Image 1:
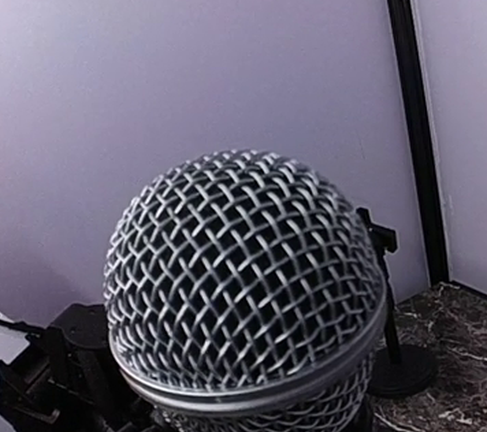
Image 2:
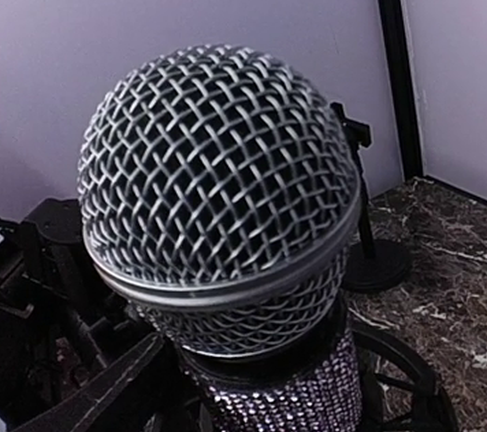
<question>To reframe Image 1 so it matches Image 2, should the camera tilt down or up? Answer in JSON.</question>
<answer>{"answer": "down"}</answer>
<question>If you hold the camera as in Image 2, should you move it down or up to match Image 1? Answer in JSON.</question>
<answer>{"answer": "up"}</answer>
